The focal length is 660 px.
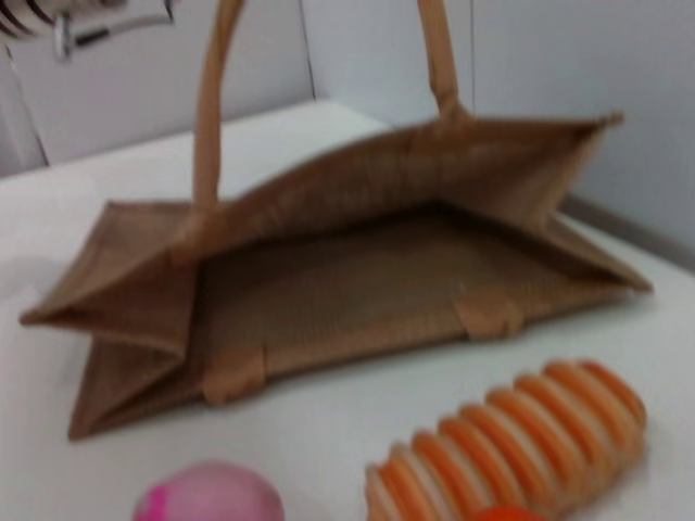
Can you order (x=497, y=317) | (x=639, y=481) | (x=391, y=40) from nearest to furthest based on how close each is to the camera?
(x=639, y=481) → (x=497, y=317) → (x=391, y=40)

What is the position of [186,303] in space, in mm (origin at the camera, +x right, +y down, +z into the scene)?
(-121, 30, 473)

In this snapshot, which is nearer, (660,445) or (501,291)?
(660,445)

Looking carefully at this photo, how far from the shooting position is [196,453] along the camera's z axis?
40.1 cm

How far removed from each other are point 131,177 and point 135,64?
0.523 feet

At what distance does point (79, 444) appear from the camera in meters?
0.417

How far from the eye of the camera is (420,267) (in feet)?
1.756

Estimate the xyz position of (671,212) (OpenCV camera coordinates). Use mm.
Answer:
(237, -37, 497)

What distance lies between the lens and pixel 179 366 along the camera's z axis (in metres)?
0.456

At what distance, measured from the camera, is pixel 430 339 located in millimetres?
457

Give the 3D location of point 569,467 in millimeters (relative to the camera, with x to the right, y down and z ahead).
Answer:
(103, 98, 318)

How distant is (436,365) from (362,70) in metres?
0.529

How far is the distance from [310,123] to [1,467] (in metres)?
0.606

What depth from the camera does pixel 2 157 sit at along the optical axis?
84.7cm

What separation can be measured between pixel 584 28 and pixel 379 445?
14.02 inches

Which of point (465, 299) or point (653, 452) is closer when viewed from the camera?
point (653, 452)

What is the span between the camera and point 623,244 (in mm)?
532

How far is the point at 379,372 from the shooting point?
444mm

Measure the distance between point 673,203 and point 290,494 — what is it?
0.346m

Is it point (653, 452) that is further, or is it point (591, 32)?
point (591, 32)

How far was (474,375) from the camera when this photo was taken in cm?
43.2

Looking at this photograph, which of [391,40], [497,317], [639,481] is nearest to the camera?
[639,481]
